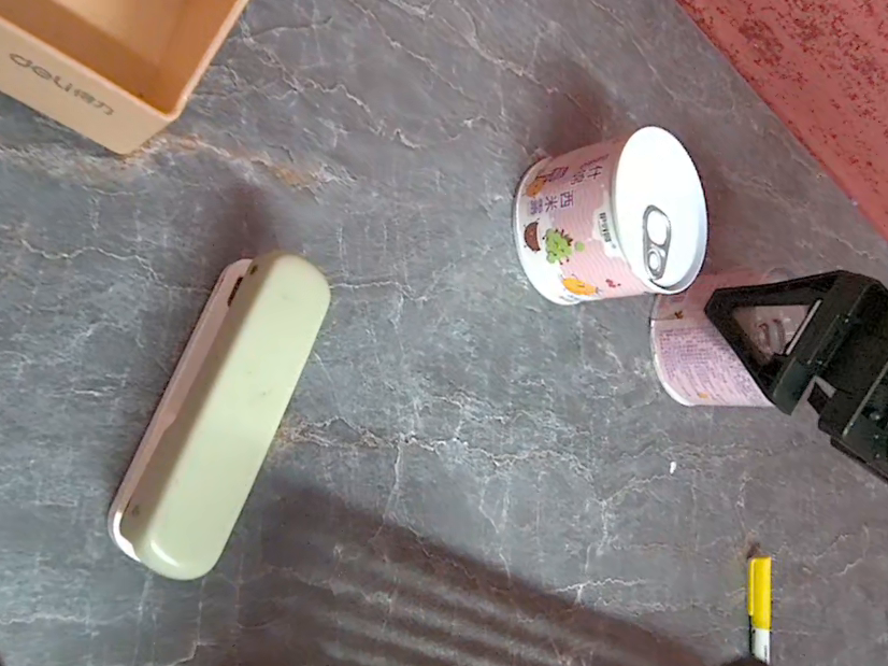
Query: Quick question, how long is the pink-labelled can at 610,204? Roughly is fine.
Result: ~0.10 metres.
